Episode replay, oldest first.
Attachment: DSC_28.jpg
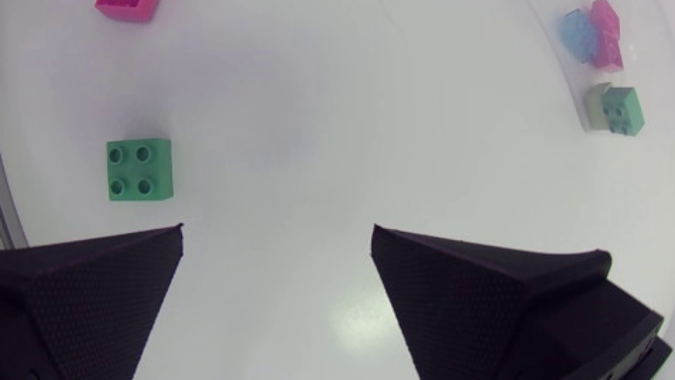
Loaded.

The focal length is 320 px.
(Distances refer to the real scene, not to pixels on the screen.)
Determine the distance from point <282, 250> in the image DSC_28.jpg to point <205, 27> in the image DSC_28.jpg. Approx. 13.3 centimeters.
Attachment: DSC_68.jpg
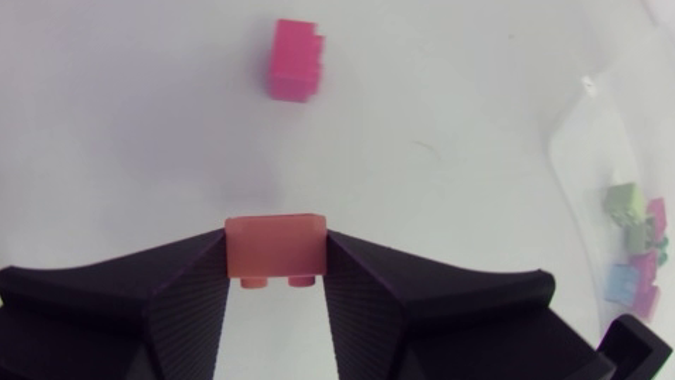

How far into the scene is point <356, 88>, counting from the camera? Approx. 17.0 centimeters.
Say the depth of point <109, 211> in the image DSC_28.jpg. Approx. 15.1 centimeters.
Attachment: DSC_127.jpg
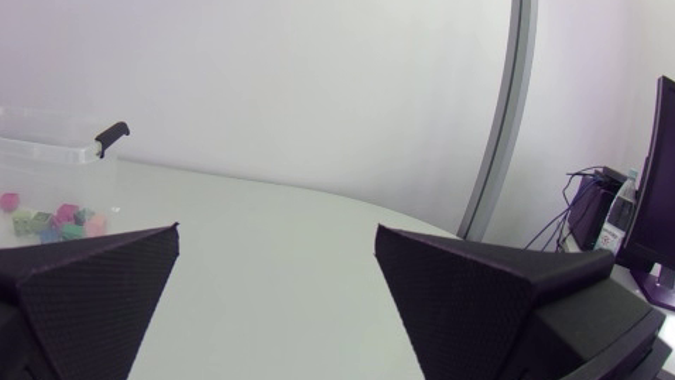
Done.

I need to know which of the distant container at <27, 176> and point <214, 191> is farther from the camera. Point <214, 191>.
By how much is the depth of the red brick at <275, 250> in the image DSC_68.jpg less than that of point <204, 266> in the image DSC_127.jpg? 33.3 centimeters.
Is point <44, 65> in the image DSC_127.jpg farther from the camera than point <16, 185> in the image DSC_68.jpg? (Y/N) Y.
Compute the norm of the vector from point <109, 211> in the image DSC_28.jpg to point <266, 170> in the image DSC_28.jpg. Approx. 9.7 centimeters.
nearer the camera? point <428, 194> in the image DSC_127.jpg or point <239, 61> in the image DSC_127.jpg Point <239, 61> in the image DSC_127.jpg.
